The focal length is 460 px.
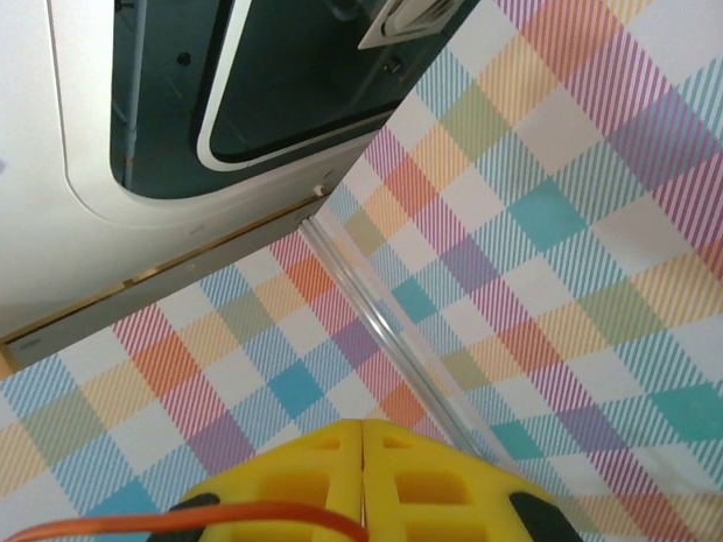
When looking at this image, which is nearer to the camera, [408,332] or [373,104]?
[408,332]

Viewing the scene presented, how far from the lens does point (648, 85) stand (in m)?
0.521

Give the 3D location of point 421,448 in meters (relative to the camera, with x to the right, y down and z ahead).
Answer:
(0.010, 0.030, 0.077)

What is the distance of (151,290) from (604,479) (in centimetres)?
349.6

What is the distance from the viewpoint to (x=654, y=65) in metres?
0.509

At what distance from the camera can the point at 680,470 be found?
2.303 feet

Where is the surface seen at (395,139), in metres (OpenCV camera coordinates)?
(0.060, -0.230, 0.800)

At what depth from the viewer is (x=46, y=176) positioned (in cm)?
183.3

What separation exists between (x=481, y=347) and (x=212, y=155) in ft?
7.736

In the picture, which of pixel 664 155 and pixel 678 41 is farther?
pixel 664 155

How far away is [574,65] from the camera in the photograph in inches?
22.16

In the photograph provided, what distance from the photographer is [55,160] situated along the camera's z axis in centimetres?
178.8

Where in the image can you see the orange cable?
[162, 520]

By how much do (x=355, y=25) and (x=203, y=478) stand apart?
9.796 feet

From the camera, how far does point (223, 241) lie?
13.567 ft

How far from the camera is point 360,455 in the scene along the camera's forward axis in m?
0.074

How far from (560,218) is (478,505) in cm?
66.7

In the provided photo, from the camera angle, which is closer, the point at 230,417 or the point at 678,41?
the point at 678,41
